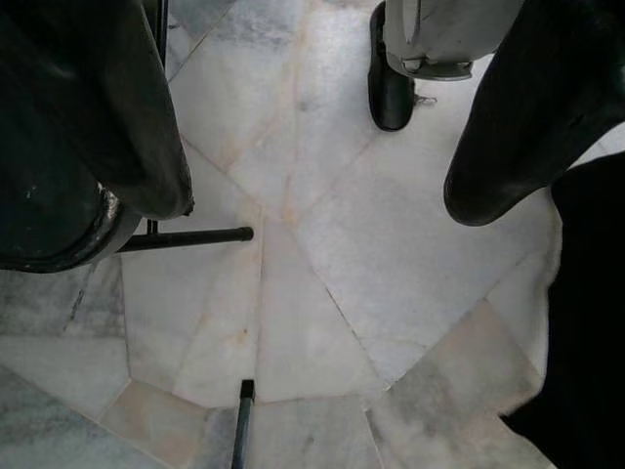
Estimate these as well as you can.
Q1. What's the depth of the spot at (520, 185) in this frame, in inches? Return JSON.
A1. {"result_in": 3.3}

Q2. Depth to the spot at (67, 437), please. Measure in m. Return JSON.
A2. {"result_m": 0.718}

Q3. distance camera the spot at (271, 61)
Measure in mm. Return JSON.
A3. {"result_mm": 612}

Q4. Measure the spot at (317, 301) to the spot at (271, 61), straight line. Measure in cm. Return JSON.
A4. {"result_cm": 39.7}

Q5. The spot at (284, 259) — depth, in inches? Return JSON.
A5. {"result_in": 25.8}

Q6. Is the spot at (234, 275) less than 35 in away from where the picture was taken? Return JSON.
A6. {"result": true}

